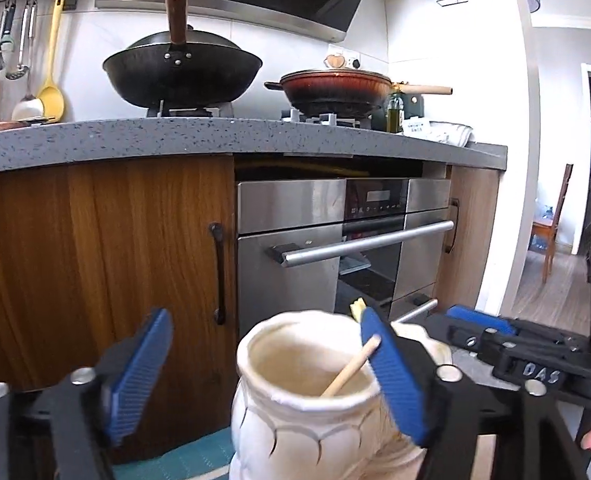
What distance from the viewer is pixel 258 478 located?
0.15 m

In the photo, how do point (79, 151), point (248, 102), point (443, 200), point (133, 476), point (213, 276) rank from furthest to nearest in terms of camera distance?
point (248, 102), point (443, 200), point (213, 276), point (79, 151), point (133, 476)

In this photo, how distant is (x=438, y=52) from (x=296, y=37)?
59.9 cm

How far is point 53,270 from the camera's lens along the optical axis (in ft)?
0.98

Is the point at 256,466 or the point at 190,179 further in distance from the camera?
the point at 190,179

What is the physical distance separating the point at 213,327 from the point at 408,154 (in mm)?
464

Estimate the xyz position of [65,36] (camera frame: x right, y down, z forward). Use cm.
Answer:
(-61.7, -56.4, 57.5)

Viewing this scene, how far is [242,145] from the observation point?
0.38 metres

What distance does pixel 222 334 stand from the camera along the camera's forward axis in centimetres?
46.5

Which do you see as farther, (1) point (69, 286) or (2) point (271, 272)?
(2) point (271, 272)

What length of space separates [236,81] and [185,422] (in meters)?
0.67

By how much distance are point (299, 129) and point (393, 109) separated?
791mm

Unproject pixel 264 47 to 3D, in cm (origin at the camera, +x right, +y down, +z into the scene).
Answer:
(-9.1, -65.6, 94.5)

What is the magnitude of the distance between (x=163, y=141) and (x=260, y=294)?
10.74 inches

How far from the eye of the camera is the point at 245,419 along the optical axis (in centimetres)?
15.1

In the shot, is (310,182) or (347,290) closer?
(310,182)

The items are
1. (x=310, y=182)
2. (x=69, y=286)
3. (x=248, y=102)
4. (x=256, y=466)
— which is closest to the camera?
(x=256, y=466)

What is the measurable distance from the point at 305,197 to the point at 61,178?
1.131 feet

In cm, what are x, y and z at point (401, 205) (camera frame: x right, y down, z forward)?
(22.2, -7.0, 64.3)

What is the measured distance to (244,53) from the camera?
54.7 cm

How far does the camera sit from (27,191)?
0.853 feet

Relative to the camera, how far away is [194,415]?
0.48m

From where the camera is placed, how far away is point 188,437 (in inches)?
18.88
